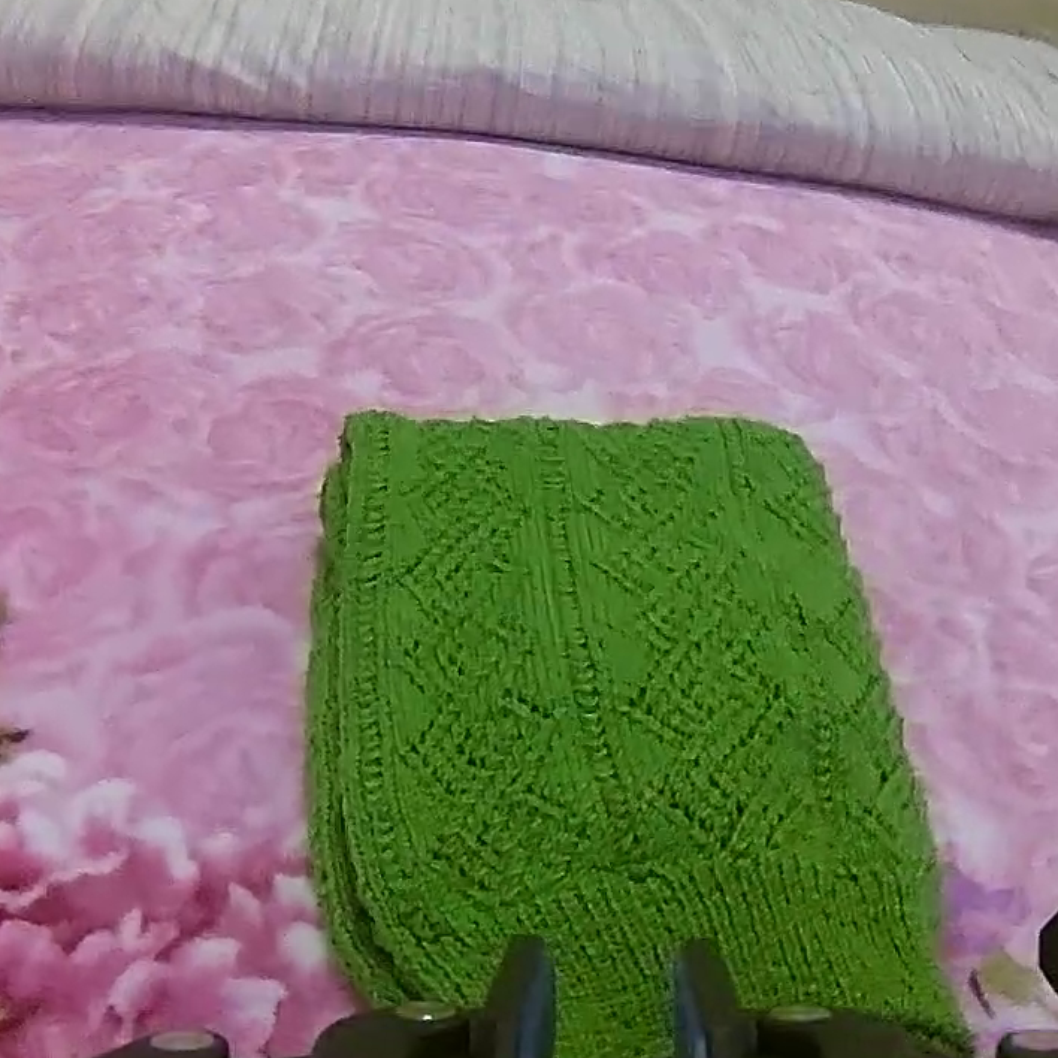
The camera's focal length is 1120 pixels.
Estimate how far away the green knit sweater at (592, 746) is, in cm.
35.4
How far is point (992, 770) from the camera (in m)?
0.421
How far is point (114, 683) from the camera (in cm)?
36.8
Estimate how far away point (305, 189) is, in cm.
78.4
